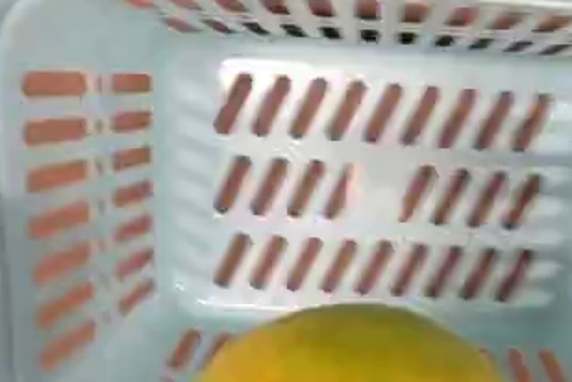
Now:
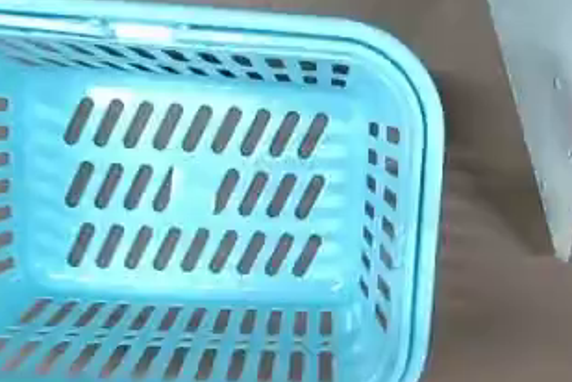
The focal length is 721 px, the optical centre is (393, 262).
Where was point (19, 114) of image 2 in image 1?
[162, 95]
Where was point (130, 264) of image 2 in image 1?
[292, 285]
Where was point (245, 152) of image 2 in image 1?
[442, 144]
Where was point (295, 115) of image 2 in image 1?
[509, 97]
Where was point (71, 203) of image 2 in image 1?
[221, 208]
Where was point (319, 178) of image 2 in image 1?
[535, 178]
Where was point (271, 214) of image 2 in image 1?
[471, 223]
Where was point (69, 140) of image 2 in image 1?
[221, 128]
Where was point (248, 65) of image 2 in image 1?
[502, 27]
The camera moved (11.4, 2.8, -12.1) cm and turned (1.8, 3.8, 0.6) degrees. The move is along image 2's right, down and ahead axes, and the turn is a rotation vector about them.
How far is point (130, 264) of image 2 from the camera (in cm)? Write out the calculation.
Match in image 1: (292, 285)
Lens distortion: small
Corrected for the turn = (292, 285) rotated by (-1.8, -3.8, -0.6) degrees = (243, 309)
Parallax in x = 243 − 130 = 113 px
Pixels from centre = 243 − 393 = -150 px
Depth = (focal length × move right − pixels from centre × move ahead) / parallax = (721 × 11.4 − (-150) × (-12.1)) / 113 = (8219.4 − 1815) / 113 = 6404.4 / 113 = 56.7 cm
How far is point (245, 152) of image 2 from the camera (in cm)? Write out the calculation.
Match in image 1: (442, 144)
Lens distortion: small
Corrected for the turn = (442, 144) rotated by (-1.8, -3.8, -0.6) degrees = (393, 167)
Parallax in x = 393 − 245 = 148 px
Pixels from centre = 393 − 393 = 0 px
Depth = (focal length × move right − pixels from centre × move ahead) / parallax = (721 × 11.4 − 0 × (-12.1)) / 148 = (8219.4 − 0) / 148 = 8219.4 / 148 = 55.5 cm
